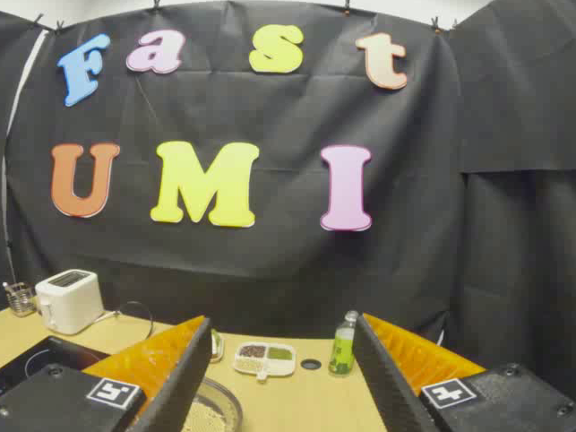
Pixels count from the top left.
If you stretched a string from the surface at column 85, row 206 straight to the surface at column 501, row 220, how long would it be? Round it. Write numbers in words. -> One hundred forty centimetres
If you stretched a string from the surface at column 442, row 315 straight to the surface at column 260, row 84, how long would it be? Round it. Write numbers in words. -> One hundred sixteen centimetres
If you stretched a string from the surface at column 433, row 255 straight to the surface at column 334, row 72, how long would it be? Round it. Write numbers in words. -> Eighty-one centimetres
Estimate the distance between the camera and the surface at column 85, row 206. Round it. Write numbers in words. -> Eighty-six centimetres
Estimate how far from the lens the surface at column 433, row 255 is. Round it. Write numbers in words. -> Ninety-one centimetres
